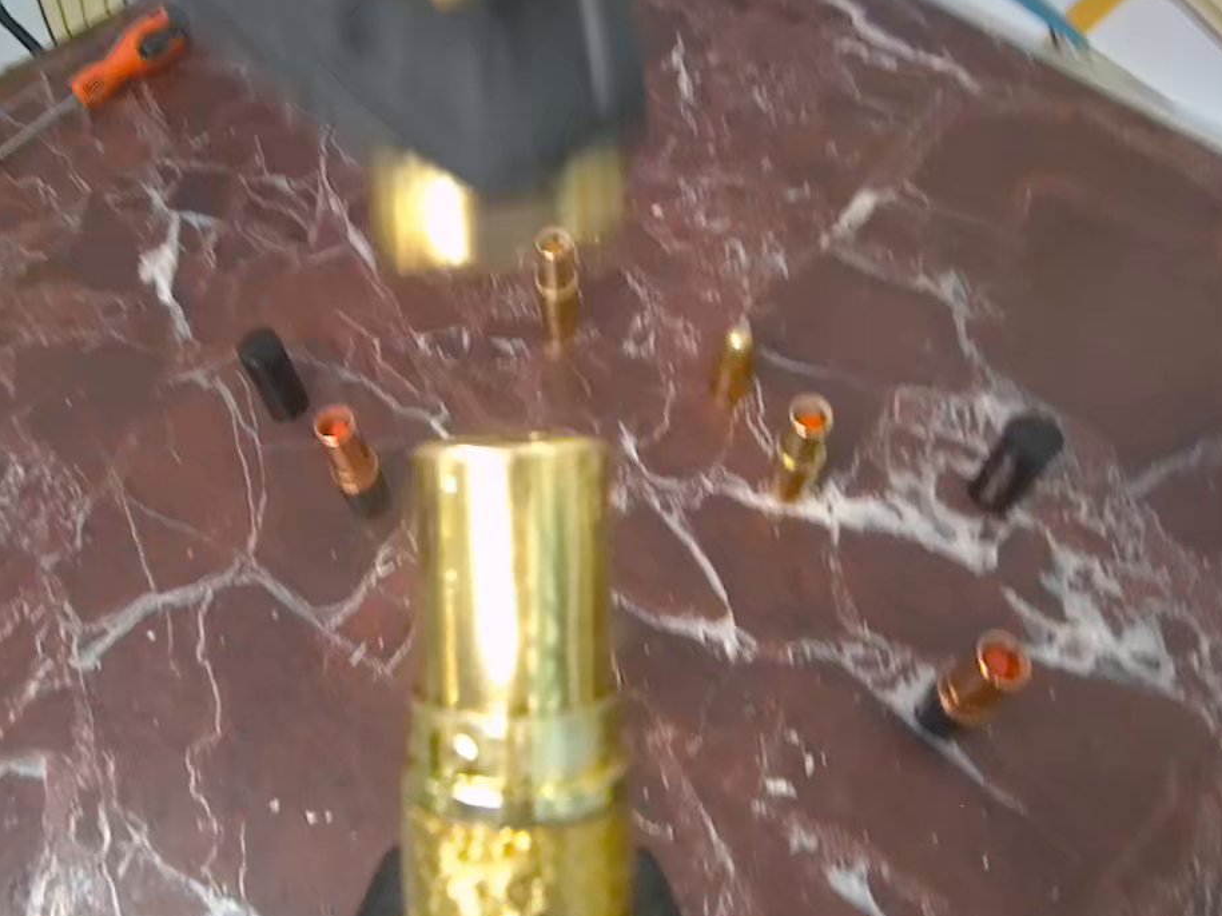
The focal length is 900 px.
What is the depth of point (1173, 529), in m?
0.373
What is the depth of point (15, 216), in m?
0.531
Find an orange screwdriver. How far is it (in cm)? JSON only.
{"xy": [152, 43], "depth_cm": 58.0}
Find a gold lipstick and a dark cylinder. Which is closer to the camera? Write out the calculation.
Gold lipstick: pixel (518, 872), depth ≈ 7.0 cm
Dark cylinder: pixel (269, 366), depth ≈ 40.7 cm
Compare the depths: 7.0 < 40.7
Closer: gold lipstick
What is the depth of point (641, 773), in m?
0.343
